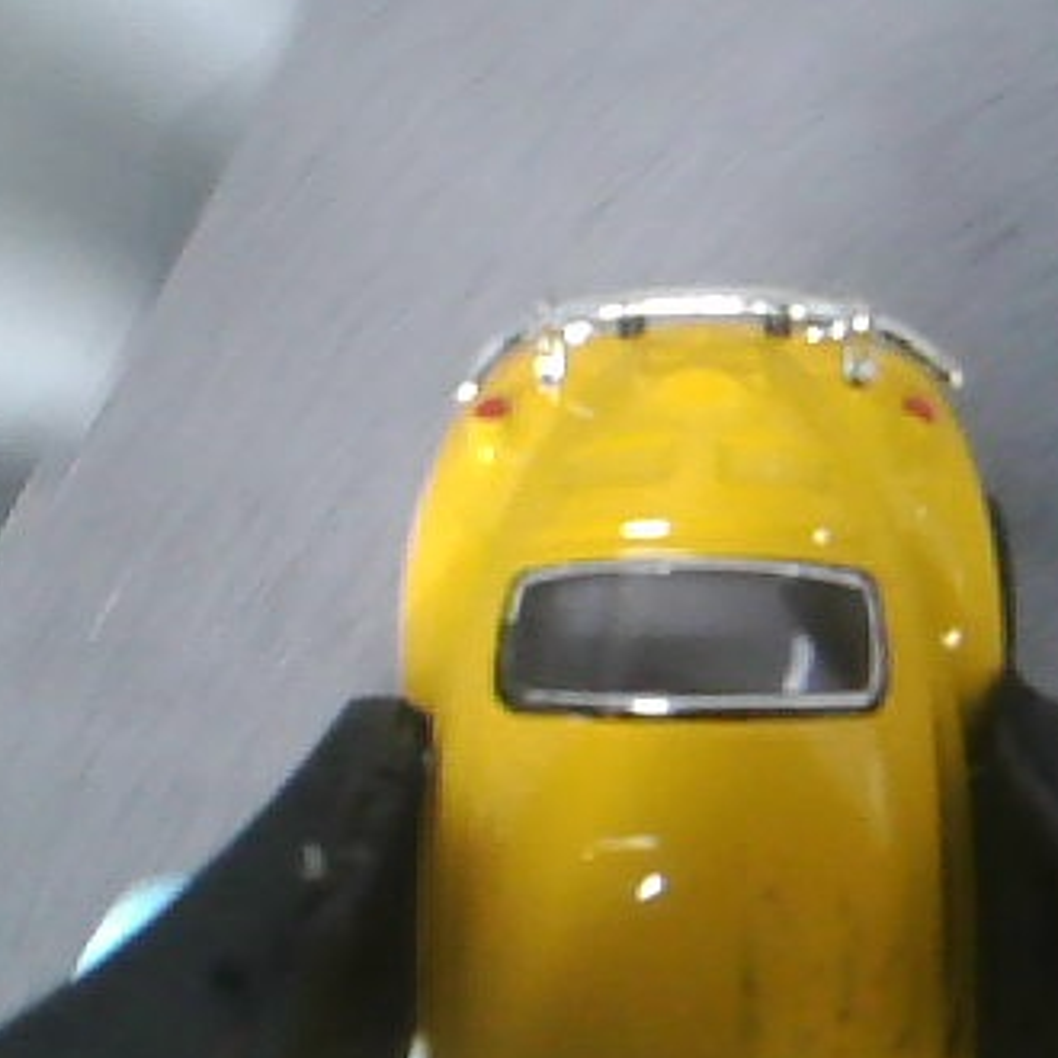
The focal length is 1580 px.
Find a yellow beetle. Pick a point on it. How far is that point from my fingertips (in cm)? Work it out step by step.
Where the fingertips would meet: pixel (692, 895), depth ≈ 11.6 cm
Yellow beetle: pixel (706, 588), depth ≈ 10.7 cm
Ahead = object depth − fingertip depth = 10.7 − 11.6 = -0.9 cm
Right of the fingertips ≈ 0.1 cm
Down from the fingertips ≈ -2.3 cm
Distance = √(ahead² + right² + down²) = √((-0.9)² + 0.1² + (-2.3)²) = 2.5 cm
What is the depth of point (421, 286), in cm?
39.0
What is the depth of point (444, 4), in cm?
40.9
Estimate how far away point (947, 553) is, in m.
0.122
